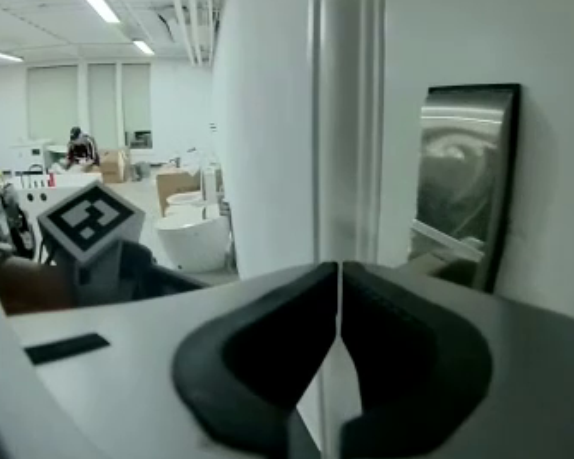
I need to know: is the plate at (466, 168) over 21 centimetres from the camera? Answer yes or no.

no

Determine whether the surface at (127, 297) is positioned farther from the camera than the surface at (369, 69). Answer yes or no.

no

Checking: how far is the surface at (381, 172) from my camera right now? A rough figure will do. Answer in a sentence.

Its depth is about 24 centimetres.

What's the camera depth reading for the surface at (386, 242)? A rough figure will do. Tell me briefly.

26 centimetres from the camera.

